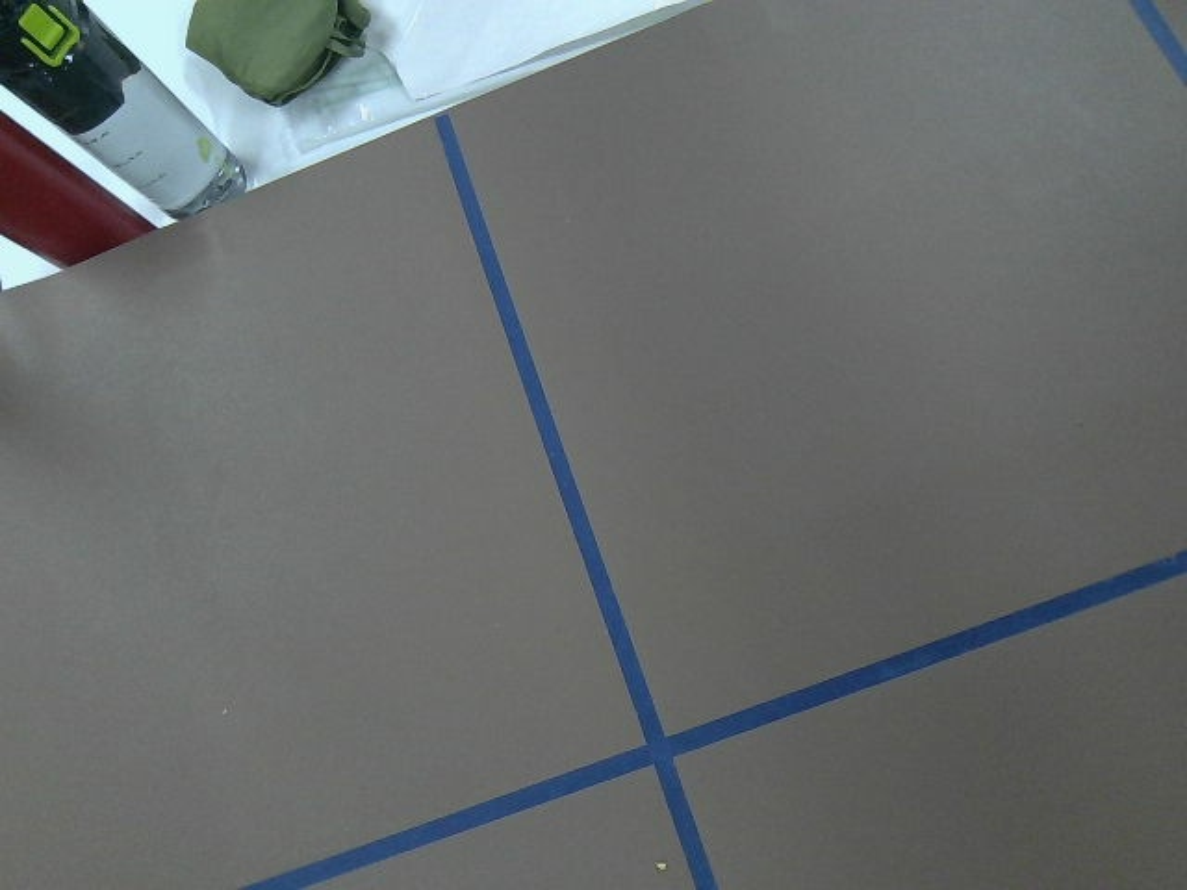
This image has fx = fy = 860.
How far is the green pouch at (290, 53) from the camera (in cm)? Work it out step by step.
Physical span ≈ 13.1 cm
Endpoints: (193, 53), (362, 53)
Span in pixels = 362 − 193 = 169 px
Distance from the camera = focal length × physical span / span in pixels = 860 × 13.1 / 169 = 66.7 cm
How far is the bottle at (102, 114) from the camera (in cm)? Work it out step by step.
Physical span ≈ 6.4 cm
Endpoints: (76, 141), (147, 70)
Span in pixels = √((147 − 76)² + (141 − 70)²) = 100 px
Distance from the camera = focal length × physical span / span in pixels = 860 × 6.4 / 100 = 55.0 cm
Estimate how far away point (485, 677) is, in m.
0.453
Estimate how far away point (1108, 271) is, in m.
0.453
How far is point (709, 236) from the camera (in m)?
0.491
